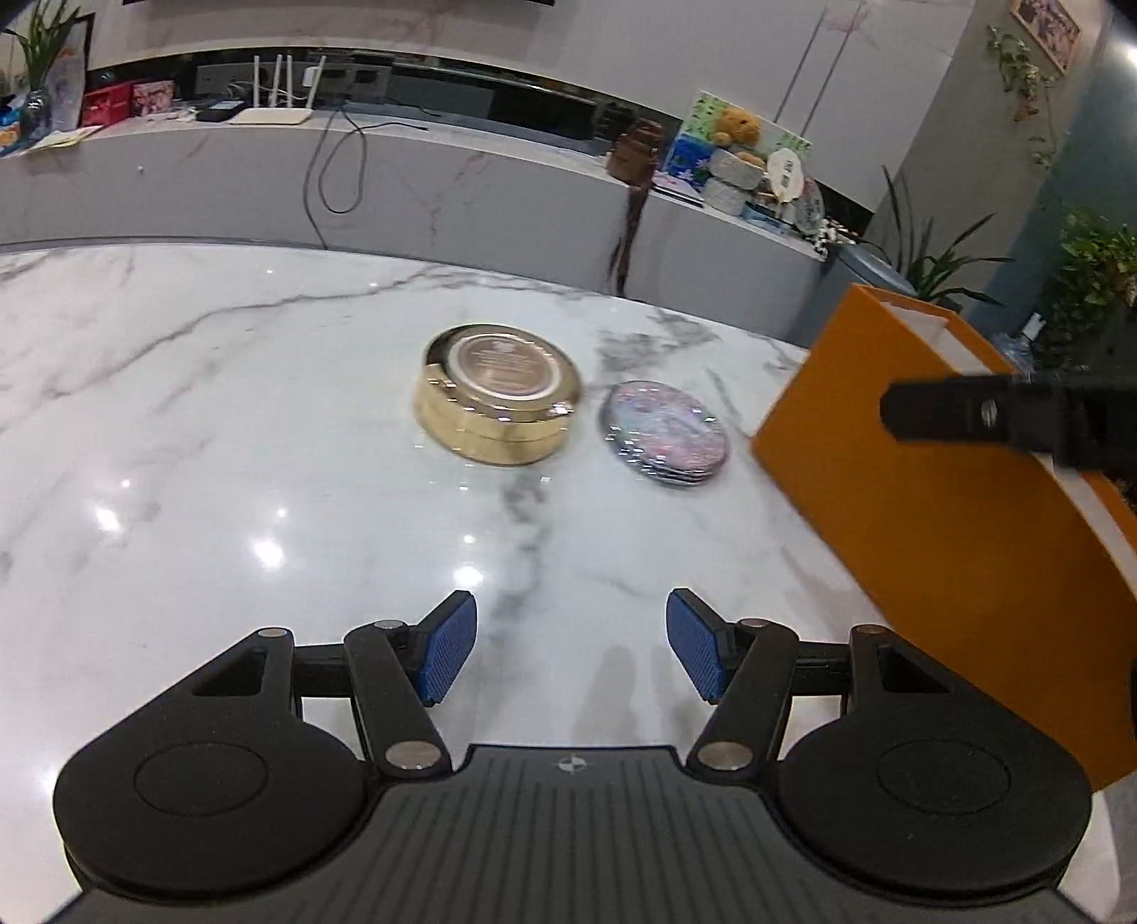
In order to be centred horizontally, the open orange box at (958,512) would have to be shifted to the left.
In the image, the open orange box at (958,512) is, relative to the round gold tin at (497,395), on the right.
